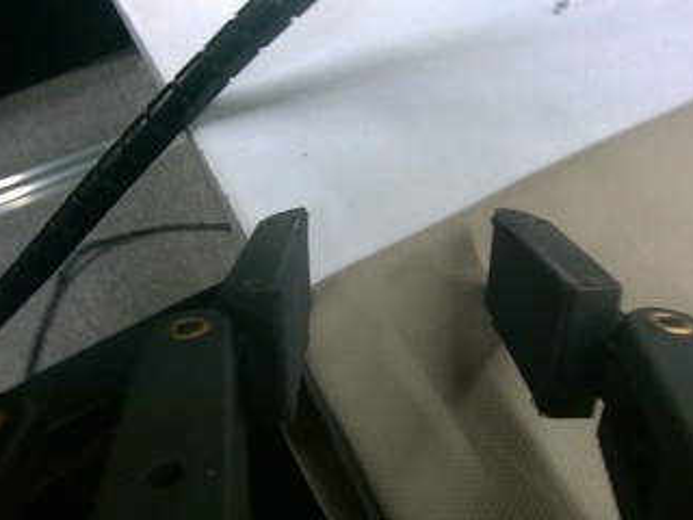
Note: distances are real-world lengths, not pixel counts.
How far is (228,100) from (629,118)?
0.141 meters

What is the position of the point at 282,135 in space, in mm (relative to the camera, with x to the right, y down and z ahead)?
(-21, -41, 156)

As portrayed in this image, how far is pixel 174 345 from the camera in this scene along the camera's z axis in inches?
2.75

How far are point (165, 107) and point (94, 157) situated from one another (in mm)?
967

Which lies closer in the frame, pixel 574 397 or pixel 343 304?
pixel 574 397

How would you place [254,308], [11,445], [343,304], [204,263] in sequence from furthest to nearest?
[204,263] → [343,304] → [254,308] → [11,445]

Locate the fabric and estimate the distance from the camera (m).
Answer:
[427, 358], 0.108 m

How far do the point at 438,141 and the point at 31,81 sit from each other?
1.166 m

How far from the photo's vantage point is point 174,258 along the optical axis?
900 millimetres

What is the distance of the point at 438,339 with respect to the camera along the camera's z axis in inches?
4.34

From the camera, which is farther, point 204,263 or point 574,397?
point 204,263

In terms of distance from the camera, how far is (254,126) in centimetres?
15.8

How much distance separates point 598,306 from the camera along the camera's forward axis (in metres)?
0.073

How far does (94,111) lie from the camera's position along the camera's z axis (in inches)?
41.30

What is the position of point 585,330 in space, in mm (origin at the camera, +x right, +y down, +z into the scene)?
(39, 11, 74)

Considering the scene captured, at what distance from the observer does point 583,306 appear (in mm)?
73

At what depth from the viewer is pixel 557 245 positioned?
0.287 feet
